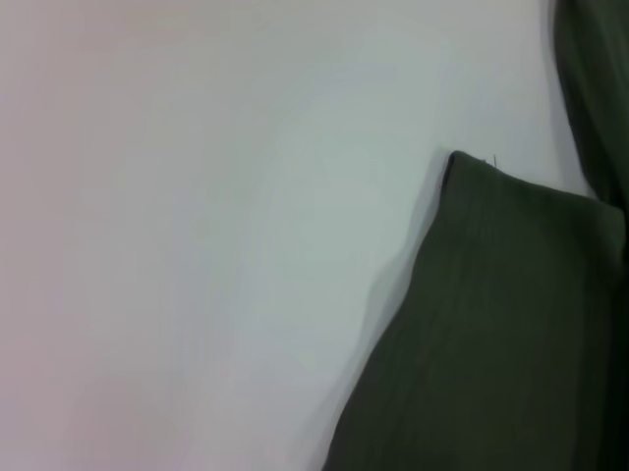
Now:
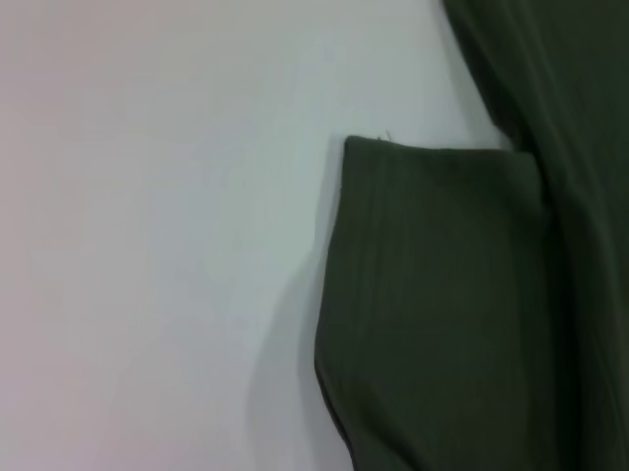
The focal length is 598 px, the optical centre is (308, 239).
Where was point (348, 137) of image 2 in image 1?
[454, 152]
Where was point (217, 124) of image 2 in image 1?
[333, 110]
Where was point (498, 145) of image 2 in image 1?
[586, 195]
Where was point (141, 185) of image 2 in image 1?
[254, 150]
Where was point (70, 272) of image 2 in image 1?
[176, 215]
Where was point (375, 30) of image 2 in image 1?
[492, 59]
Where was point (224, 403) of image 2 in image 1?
[297, 375]
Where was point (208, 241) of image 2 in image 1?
[307, 218]
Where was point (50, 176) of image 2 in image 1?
[173, 119]
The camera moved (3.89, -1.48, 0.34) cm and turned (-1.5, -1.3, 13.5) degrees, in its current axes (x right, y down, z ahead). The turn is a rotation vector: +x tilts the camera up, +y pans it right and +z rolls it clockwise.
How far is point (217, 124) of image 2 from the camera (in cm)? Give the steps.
Match in image 1: (333, 110)
Lens distortion: small
Corrected for the turn = (333, 110) rotated by (1.5, 1.3, -13.5) degrees = (314, 90)
Parallax in x = 314 - 217 = 97 px
Pixels from centre = 314 - 308 = 6 px
Depth = (focal length × move right - pixels from centre × move ahead) / parallax = (598 × 3.89 - 6 × 0.34) / 97 = (2326.22 - 2.04) / 97 = 2324.18 / 97 = 24.0 cm
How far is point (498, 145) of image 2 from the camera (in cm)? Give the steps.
Match in image 1: (586, 195)
Lens distortion: small
Corrected for the turn = (586, 195) rotated by (1.5, 1.3, -13.5) degrees = (583, 113)
Parallax in x = 583 - 498 = 85 px
Pixels from centre = 583 - 308 = 275 px
Depth = (focal length × move right - pixels from centre × move ahead) / parallax = (598 × 3.89 - 275 × 0.34) / 85 = (2326.22 - 93.5) / 85 = 2232.72 / 85 = 26.3 cm
